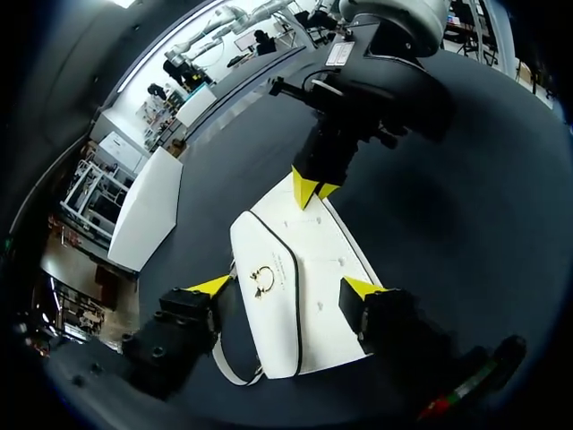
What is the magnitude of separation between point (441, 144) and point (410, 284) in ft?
0.67

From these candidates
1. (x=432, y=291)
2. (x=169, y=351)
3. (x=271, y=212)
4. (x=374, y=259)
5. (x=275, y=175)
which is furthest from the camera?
(x=275, y=175)

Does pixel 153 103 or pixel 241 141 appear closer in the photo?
pixel 241 141

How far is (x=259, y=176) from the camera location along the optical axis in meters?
0.37

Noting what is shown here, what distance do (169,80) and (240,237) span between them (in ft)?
17.83

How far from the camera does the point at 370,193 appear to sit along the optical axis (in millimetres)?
230

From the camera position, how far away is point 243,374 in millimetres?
189

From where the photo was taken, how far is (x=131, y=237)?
1.426 ft

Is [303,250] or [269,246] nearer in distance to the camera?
[303,250]

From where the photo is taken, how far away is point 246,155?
444 mm

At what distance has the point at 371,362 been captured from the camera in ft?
0.44

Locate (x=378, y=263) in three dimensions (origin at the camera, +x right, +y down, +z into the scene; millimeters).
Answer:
(101, 55, 185)

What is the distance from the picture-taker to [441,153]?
0.19 metres

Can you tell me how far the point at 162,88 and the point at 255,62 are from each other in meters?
3.68

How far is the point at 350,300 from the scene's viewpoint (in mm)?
90

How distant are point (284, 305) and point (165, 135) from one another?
5885 mm

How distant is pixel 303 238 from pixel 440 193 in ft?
0.59

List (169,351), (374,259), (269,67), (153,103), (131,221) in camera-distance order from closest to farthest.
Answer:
(169,351), (374,259), (131,221), (269,67), (153,103)

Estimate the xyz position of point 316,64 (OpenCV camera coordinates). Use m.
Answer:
(0.120, -0.591, 0.572)

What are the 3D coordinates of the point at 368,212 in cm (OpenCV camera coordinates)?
(10.2, -0.1, 21.9)

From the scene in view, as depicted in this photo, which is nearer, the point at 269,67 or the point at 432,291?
the point at 432,291

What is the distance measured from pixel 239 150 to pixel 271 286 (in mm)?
402

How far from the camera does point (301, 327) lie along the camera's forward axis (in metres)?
0.15
